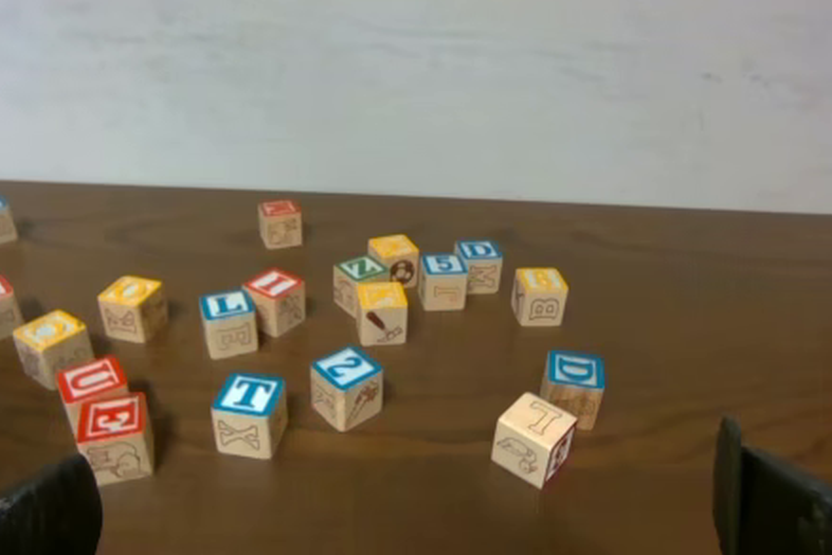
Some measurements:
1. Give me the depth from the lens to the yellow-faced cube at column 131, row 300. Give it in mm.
It's roughly 385 mm from the lens.
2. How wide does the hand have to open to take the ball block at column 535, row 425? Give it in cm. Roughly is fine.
Approximately 4 cm.
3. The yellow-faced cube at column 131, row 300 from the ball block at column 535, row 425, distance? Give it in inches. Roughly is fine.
It comes to 10 in.
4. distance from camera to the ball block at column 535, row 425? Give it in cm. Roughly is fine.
It's about 31 cm away.
